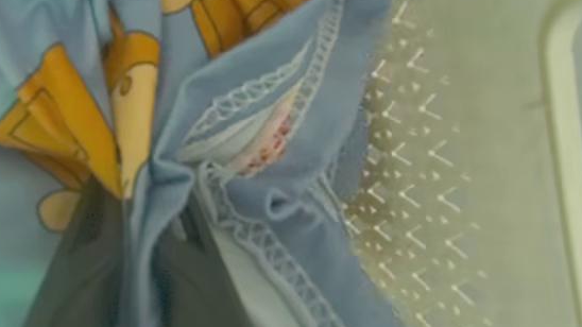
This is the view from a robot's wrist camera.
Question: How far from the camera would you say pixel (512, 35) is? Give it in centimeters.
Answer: 12.6 cm

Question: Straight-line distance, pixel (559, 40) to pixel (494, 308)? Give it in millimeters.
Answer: 74 mm

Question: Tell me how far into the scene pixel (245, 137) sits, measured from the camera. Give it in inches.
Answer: 4.2 in

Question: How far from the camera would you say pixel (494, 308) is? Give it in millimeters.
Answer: 158 mm

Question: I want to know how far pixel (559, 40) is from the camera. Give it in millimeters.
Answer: 117 mm

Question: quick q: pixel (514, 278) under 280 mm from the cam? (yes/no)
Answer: yes

